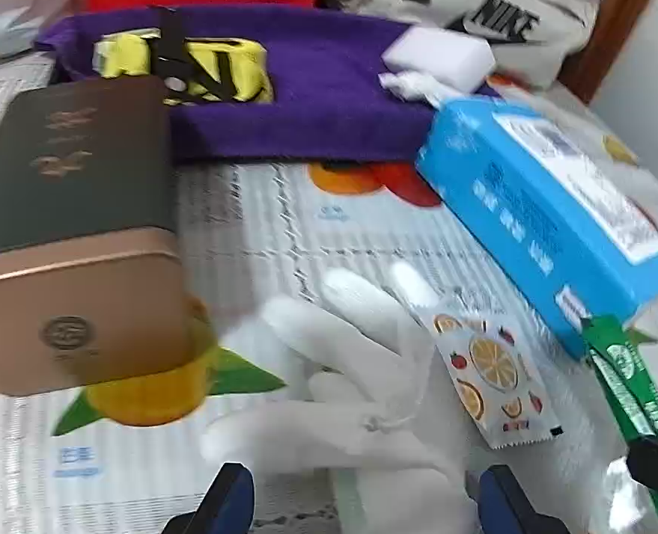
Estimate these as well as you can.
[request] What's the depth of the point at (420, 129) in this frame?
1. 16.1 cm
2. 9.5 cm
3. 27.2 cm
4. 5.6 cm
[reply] 3. 27.2 cm
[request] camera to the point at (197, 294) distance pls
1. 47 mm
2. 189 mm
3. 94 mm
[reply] 2. 189 mm
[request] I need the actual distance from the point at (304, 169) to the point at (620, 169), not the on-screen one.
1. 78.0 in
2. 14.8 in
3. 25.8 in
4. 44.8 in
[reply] 2. 14.8 in
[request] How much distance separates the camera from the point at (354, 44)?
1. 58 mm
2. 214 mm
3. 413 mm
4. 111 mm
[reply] 3. 413 mm
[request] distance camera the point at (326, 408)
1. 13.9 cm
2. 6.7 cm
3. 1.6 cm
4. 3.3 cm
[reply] 1. 13.9 cm
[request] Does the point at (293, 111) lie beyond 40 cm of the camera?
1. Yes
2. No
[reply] 2. No
